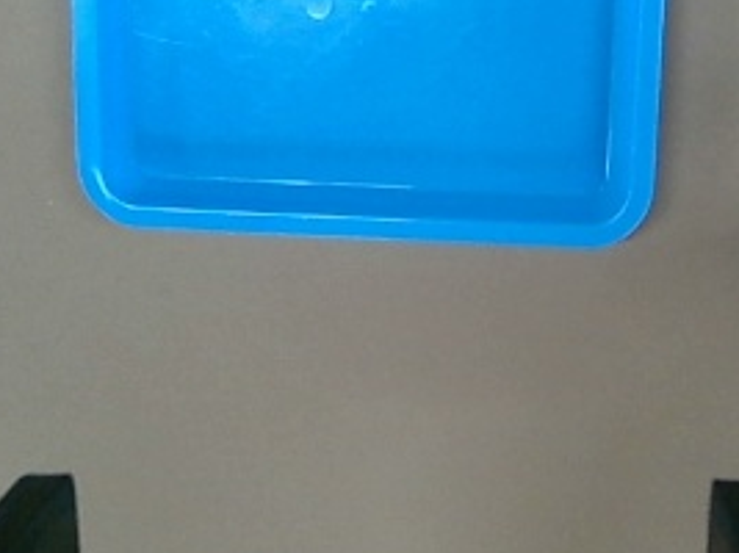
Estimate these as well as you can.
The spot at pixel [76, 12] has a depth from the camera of 61.5 centimeters.
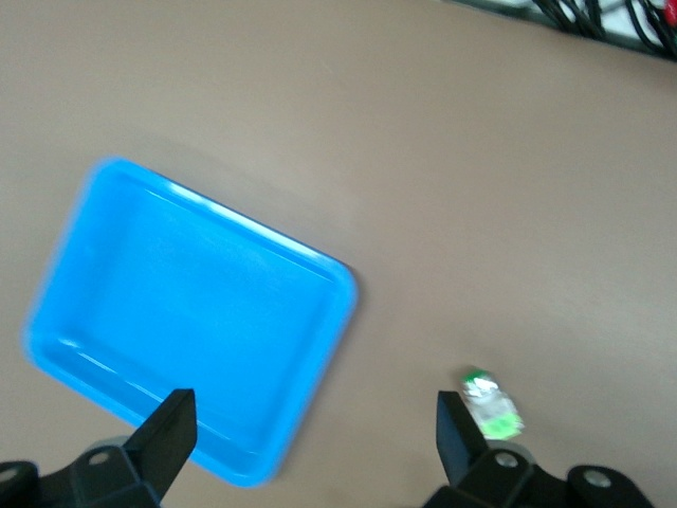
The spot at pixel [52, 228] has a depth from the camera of 50.1 centimeters.
